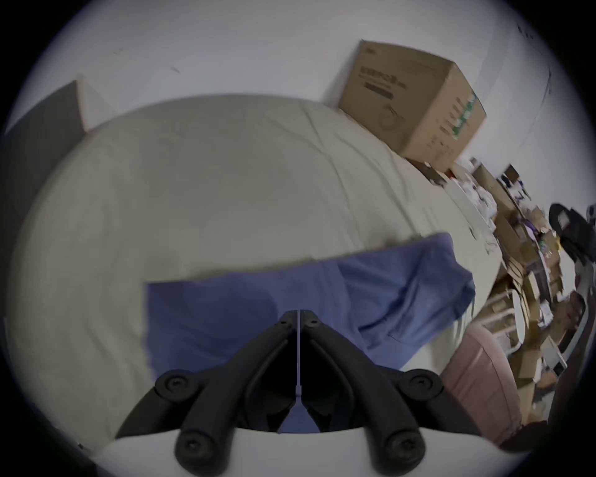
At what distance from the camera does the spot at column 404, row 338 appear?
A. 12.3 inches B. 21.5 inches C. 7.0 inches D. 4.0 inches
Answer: C.
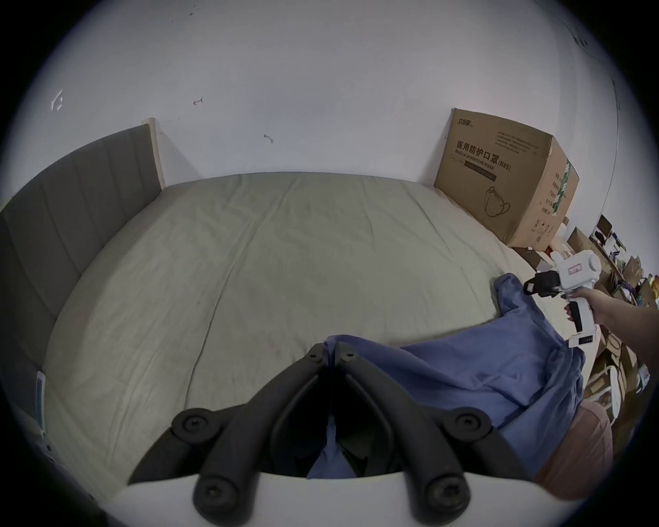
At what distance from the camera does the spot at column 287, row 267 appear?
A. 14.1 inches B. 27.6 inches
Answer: A.
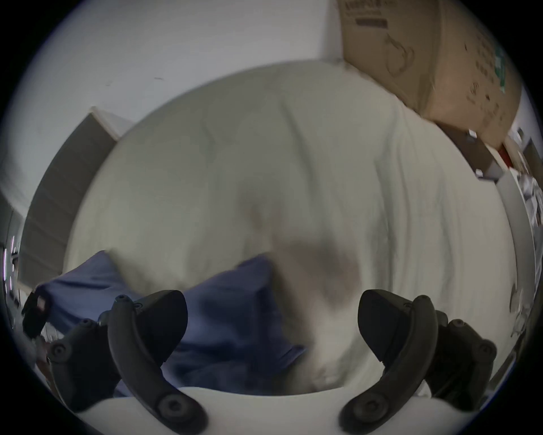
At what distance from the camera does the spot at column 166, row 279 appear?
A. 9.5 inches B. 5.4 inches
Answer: B.
